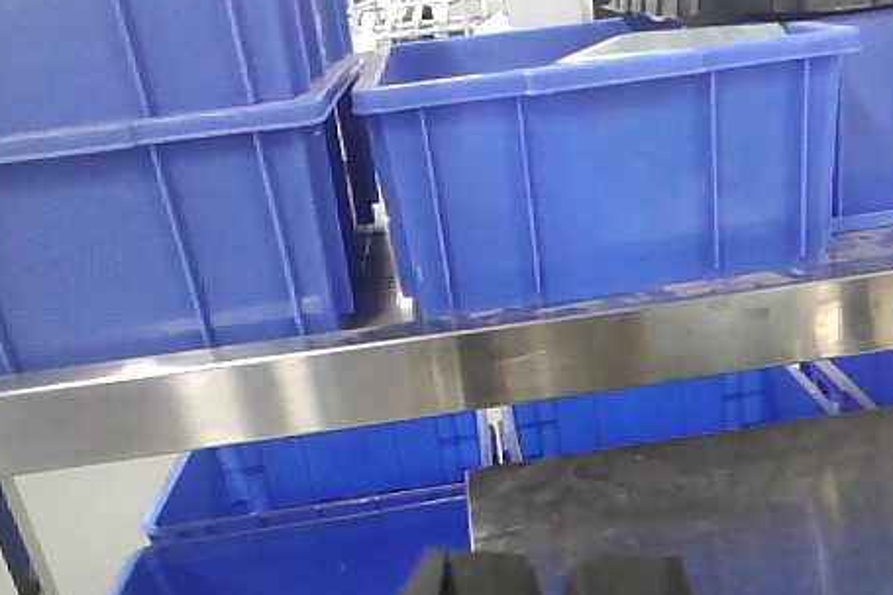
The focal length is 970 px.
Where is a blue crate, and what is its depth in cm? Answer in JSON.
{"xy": [542, 183], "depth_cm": 67.6}
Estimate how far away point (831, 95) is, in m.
0.672
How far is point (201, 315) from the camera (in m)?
0.675
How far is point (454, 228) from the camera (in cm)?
68.1
